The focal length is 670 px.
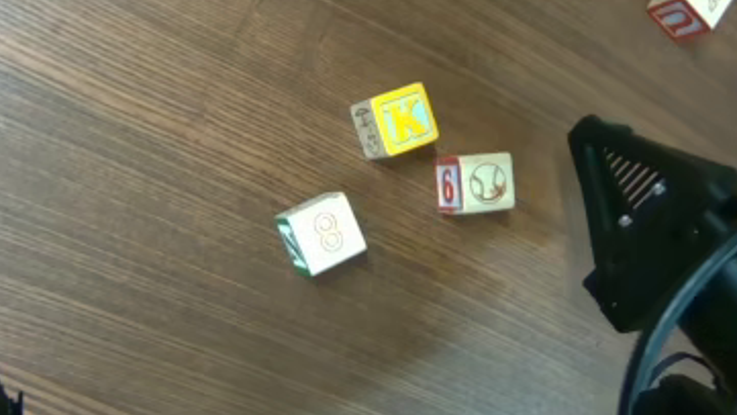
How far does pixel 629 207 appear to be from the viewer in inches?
11.99

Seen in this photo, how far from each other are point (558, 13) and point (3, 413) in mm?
366

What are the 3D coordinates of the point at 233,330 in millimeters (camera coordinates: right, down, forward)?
(-66, 59, 324)

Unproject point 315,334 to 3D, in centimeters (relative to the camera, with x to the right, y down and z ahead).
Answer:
(-2.7, 6.4, 33.8)

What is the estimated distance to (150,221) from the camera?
309 millimetres

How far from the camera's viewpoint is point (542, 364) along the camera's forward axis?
0.386 meters

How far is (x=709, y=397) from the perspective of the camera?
0.088 m

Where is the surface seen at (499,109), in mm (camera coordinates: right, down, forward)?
(73, -55, 374)

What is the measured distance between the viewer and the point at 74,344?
0.979 ft

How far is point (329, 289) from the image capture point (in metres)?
0.341

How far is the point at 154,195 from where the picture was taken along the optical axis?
1.016 feet

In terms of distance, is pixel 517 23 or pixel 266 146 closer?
pixel 266 146

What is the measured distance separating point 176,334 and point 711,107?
353 millimetres

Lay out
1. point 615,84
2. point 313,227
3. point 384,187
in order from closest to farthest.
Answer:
point 313,227 < point 384,187 < point 615,84

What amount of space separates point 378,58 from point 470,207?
9.2cm

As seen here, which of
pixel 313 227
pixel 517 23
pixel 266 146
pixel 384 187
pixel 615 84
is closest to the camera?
pixel 313 227

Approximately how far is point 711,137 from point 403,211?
0.716ft

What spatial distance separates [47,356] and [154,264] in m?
0.061

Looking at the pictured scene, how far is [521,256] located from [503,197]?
5.2 cm

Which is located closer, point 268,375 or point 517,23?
point 268,375

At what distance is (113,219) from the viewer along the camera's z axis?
0.303 meters

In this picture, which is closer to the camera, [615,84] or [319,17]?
[319,17]

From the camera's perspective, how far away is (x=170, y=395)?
12.34 inches
